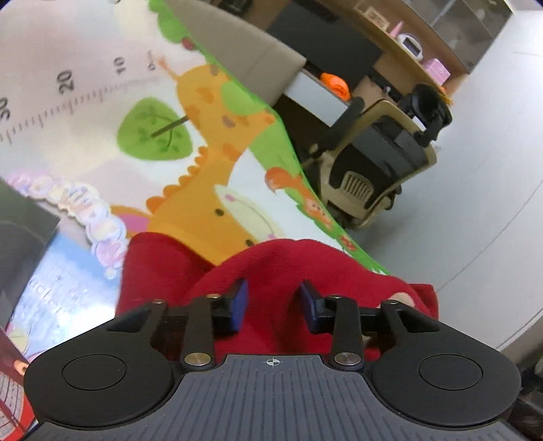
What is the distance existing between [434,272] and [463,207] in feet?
1.100

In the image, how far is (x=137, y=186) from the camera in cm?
27.4

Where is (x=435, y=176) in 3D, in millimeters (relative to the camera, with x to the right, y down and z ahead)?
(916, -283, 1207)

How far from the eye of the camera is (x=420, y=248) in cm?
109.3

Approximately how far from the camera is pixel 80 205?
196 millimetres

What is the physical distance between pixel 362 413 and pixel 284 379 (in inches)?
0.82

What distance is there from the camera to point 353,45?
4.186 feet

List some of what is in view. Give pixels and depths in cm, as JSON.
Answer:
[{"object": "cartoon play mat", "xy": [102, 112], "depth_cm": 26.5}, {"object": "office chair", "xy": [377, 159], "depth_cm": 104.6}]

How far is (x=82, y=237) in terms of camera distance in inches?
7.10

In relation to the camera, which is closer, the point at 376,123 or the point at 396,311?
the point at 396,311

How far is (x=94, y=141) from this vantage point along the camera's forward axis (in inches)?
10.26

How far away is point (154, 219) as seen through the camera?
25.6 cm

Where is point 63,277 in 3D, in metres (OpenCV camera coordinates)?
(-0.165, 0.040, 0.147)

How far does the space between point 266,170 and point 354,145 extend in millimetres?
582

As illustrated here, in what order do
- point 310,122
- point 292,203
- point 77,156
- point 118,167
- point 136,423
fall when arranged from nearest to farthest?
point 136,423, point 77,156, point 118,167, point 292,203, point 310,122

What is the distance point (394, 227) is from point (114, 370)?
1499 millimetres

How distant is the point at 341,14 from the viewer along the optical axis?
1.187 m

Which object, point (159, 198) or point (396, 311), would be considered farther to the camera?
point (159, 198)
